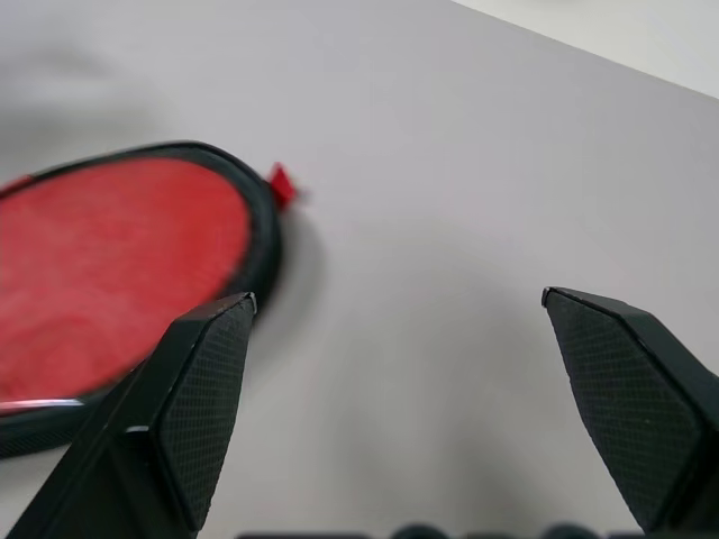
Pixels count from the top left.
[request] If I'm looking through this camera, how far away is the spot at pixel 134,281? (Unit: millimeters)
[reply] 213
[request] what depth is the spot at pixel 155,491 at
(Unit: millimeters)
[reply] 64
[request] What is the true 3D distance from the spot at pixel 164,477 to the spot at pixel 134,281? (Unit: millimeters)
[reply] 172
[request] The spot at pixel 618,422 and the spot at pixel 27,395: which one is nearer to the camera?
[reply] spot at pixel 618,422
[request] Estimate the camera's range to the spot at pixel 93,462. (Unit: millimeters)
[reply] 55
[request] How much extra depth does the spot at pixel 208,191 have over the spot at pixel 164,477? (Unit: millimeters)
[reply] 186
[request] Roughly how far is the spot at pixel 27,395 from the spot at pixel 93,462 in the actual scene? (Unit: millimeters)
[reply] 159
